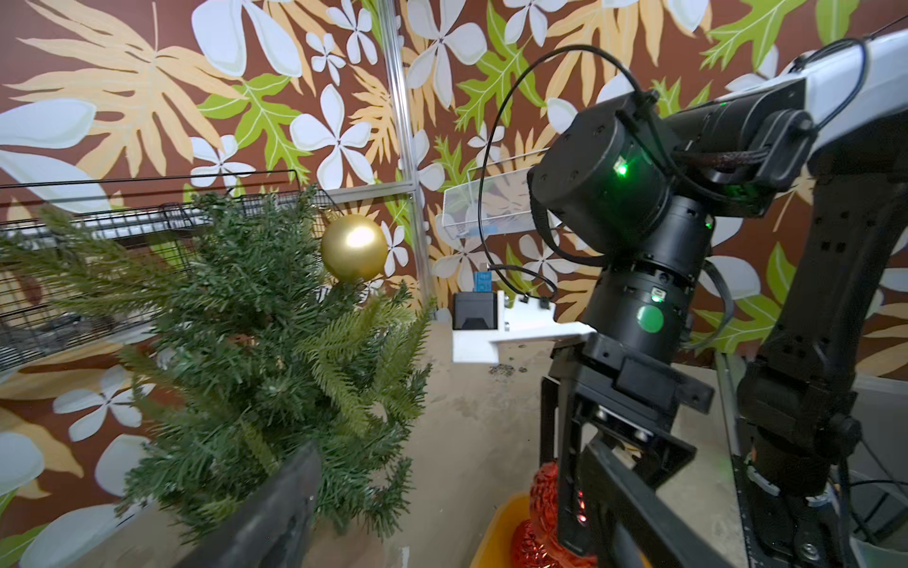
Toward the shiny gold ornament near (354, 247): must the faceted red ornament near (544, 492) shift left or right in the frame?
Left
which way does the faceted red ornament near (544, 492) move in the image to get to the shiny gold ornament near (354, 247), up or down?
Up
